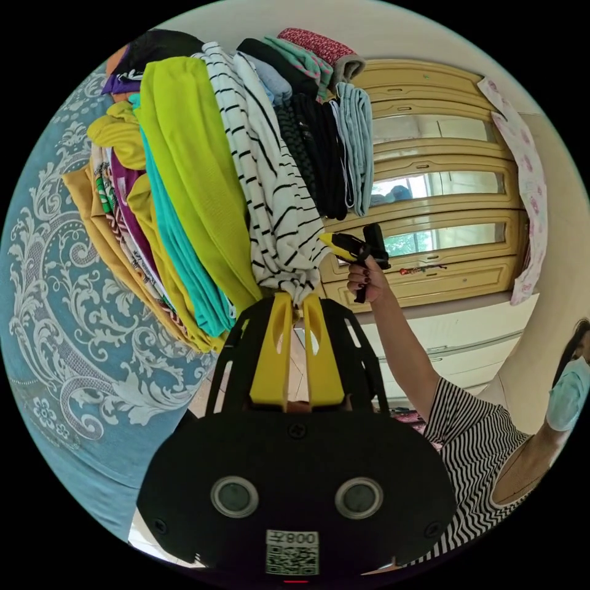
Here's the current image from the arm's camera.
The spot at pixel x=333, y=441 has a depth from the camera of 4.3 cm.
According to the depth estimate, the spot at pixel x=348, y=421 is 4.9 cm from the camera.
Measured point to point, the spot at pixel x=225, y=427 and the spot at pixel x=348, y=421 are 4.2 cm apart.
